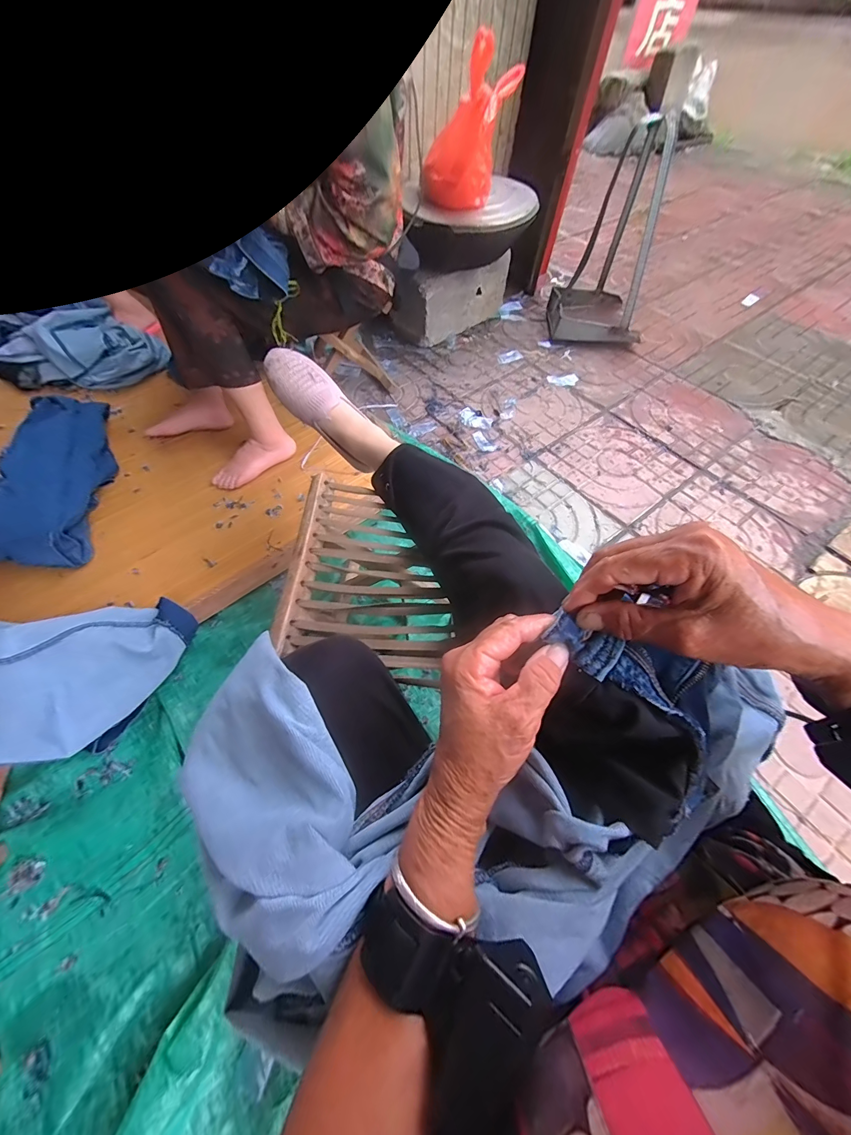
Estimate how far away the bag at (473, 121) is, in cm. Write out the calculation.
Opposite edges: (490, 28), (438, 208)
True size ≈ 42.7 cm
Size in pixels = √((490 − 438)² + (208 − 28)²) = 187 px
Focal length ≈ 370 px
Distance = focal length × true size ÷ size in pixels = 370 × 42.7 ÷ 187 = 84.5 cm
